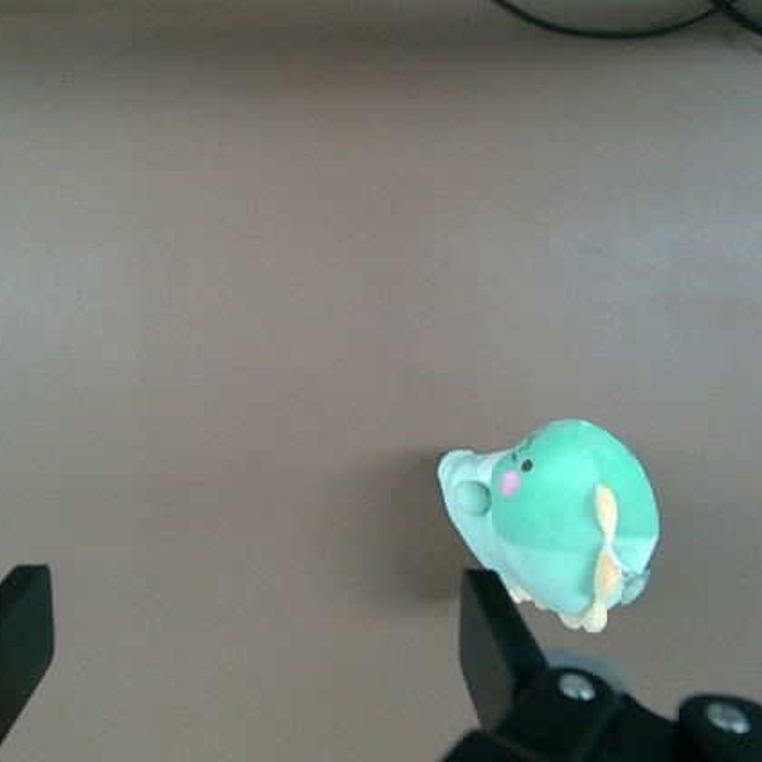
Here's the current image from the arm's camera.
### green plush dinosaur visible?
yes

